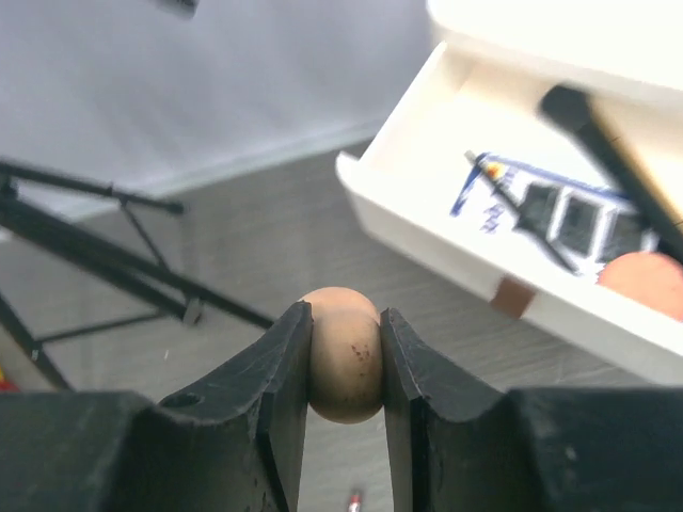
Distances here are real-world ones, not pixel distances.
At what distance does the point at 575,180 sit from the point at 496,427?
0.330 m

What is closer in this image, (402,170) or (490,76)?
(402,170)

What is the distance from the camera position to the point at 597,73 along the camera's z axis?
0.881 feet

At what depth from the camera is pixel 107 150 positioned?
0.560m

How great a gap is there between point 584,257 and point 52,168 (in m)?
0.587

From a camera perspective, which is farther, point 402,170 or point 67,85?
point 67,85

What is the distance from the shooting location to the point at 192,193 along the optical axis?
59.1cm

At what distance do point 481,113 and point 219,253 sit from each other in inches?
13.10

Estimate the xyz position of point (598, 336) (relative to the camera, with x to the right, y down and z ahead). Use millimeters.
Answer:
(153, 48, 269)

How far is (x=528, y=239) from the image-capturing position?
1.025ft

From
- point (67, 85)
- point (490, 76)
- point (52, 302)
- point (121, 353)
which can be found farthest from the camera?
point (52, 302)

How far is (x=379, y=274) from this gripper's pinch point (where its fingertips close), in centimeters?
34.9

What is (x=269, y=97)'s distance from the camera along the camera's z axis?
20.76 inches

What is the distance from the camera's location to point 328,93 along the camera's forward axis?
1.750ft

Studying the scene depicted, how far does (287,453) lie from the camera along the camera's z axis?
9.1cm

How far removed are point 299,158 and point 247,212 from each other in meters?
0.094

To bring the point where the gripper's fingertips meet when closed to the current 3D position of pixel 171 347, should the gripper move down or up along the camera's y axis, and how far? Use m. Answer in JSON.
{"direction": "down", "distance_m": 0.081}

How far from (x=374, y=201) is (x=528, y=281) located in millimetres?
102

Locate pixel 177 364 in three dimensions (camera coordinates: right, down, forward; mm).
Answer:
(-177, 118, 503)

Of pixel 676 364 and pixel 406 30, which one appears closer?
pixel 676 364

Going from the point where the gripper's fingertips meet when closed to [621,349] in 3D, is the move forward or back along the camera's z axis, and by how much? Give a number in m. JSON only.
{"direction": "forward", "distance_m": 0.115}

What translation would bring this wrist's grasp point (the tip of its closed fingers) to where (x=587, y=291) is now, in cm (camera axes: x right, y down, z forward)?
(12.7, -0.1, 8.6)

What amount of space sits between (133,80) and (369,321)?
46.0 cm

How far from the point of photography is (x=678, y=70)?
0.844 feet

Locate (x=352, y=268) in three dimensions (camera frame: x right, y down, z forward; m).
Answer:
(0.013, 0.014, 0.505)

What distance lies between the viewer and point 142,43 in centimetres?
44.7

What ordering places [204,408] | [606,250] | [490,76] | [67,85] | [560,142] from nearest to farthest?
[204,408]
[606,250]
[560,142]
[490,76]
[67,85]
